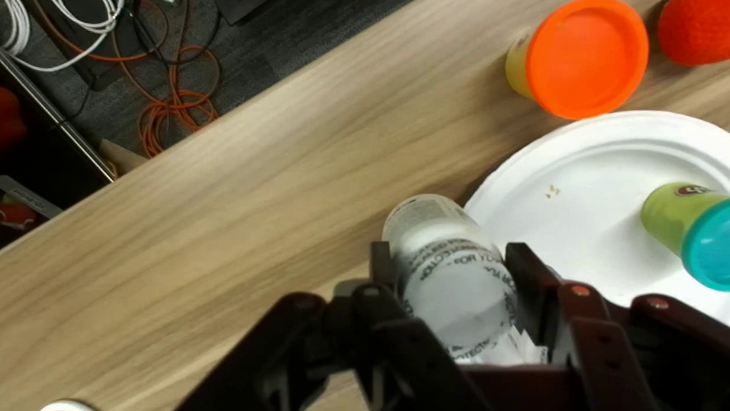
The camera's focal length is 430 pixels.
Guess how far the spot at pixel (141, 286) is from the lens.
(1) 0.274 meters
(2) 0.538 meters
1
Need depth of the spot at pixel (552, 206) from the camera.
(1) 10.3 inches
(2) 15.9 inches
1
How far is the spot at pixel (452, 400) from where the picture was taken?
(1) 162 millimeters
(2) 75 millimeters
2
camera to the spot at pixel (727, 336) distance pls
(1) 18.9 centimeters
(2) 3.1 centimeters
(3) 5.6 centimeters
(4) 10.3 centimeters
4
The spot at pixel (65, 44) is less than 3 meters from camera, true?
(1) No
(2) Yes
2
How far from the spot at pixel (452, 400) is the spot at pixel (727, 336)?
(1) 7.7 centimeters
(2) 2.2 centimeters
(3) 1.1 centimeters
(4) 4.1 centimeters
1
